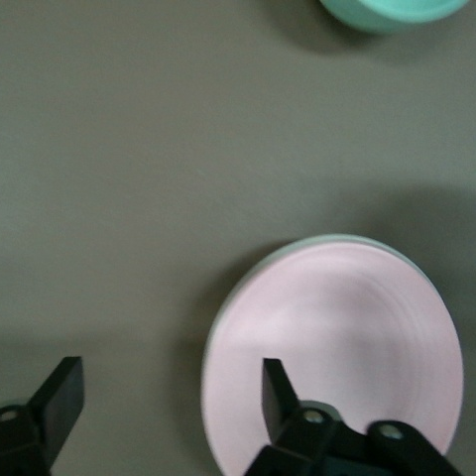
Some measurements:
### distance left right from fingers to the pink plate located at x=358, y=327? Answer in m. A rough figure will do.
Just about 0.13 m to the right.

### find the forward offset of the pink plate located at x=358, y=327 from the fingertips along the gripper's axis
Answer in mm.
About 112 mm.

